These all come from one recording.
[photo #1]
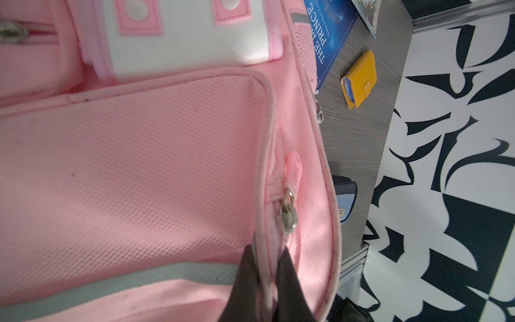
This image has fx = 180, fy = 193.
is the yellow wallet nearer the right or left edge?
Right.
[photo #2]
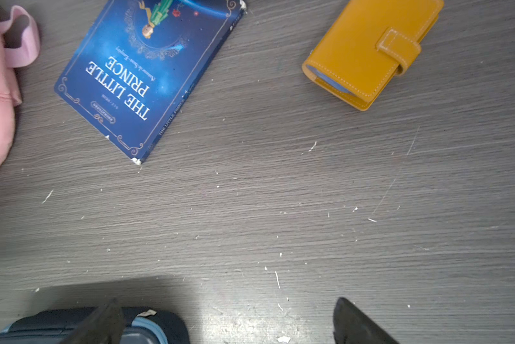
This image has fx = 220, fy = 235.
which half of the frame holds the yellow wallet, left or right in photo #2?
Right.
